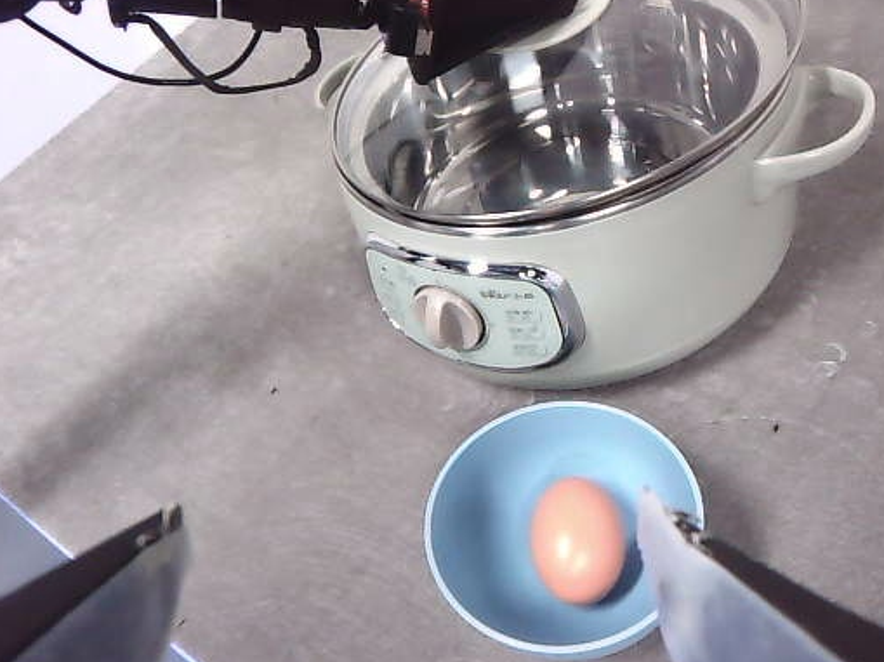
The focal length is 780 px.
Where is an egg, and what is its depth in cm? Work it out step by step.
Position in the image: (579, 541)
Edges: (578, 476), (578, 603)
Size in the image = 603 − 476 = 127 px
Physical size ≈ 5.9 cm
Distance = focal length × physical size / size in the image = 780 × 5.9 / 127 = 36.2 cm
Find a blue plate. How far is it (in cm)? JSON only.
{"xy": [461, 534], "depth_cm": 37.1}
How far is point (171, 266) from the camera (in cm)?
63.3
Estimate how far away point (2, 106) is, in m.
1.341
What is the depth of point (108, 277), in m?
0.648
